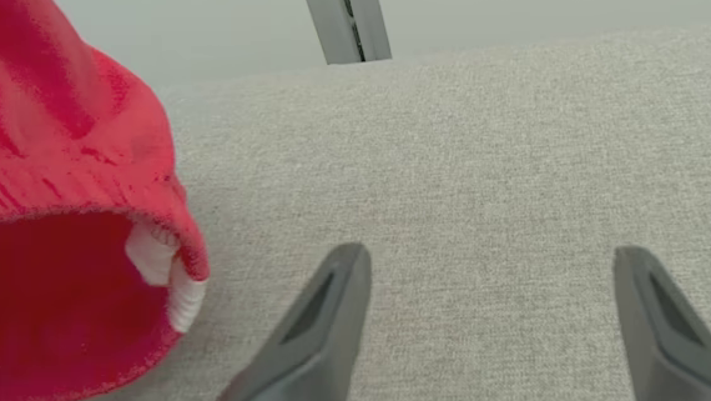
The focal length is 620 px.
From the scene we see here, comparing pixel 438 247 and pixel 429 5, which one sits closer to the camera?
pixel 438 247

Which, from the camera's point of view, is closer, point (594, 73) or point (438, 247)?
point (438, 247)

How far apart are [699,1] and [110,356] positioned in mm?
613

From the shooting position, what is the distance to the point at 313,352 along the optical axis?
0.271ft

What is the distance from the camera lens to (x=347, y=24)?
2.258 feet

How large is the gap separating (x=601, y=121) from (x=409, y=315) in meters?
0.134

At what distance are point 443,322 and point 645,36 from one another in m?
0.231

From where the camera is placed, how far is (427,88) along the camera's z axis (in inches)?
13.29

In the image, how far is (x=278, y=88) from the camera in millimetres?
388

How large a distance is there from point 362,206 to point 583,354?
111 mm

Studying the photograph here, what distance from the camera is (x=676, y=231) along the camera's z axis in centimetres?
20.0

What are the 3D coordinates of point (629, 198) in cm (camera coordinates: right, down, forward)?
(10.3, -0.1, 21.9)

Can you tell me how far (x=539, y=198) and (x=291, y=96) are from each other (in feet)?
0.597

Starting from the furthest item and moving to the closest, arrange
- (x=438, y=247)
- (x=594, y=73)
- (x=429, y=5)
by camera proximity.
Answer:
(x=429, y=5) > (x=594, y=73) > (x=438, y=247)

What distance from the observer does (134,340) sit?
203 mm

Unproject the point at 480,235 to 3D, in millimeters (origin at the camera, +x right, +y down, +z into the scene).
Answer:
(46, 13, 223)

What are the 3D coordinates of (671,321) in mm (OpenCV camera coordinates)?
(46, 18, 84)

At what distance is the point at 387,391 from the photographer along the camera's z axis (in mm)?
181

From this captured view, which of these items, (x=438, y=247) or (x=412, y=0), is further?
(x=412, y=0)

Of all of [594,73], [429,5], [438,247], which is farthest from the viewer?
[429,5]

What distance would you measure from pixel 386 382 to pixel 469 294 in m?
0.041

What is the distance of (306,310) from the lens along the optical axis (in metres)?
0.091

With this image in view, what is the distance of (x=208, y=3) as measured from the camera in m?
0.699
